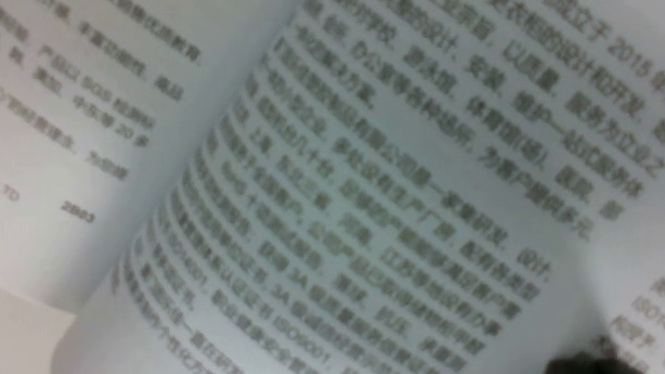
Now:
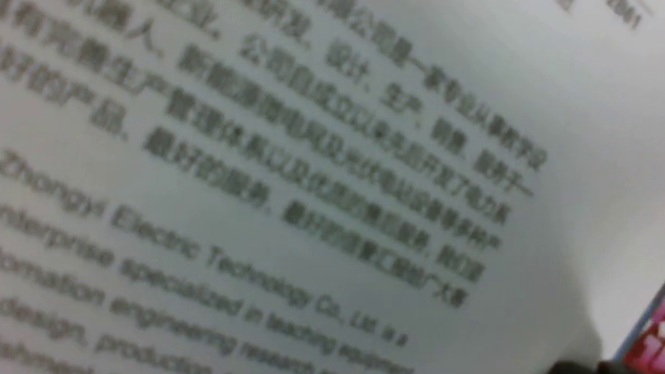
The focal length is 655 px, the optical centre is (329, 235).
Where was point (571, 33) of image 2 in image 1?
out of view
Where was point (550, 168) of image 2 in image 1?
out of view
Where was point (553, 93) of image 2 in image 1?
out of view
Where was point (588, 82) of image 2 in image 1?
out of view
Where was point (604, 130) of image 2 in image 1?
out of view
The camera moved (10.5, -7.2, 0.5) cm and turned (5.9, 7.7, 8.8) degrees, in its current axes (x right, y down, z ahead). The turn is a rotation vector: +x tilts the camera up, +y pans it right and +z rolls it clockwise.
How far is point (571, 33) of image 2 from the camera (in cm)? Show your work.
Match in image 1: out of view, so can't triangulate
Depth ≈ 10.0 cm
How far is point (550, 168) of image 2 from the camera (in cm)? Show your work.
Match in image 1: out of view, so can't triangulate
Depth ≈ 10.5 cm
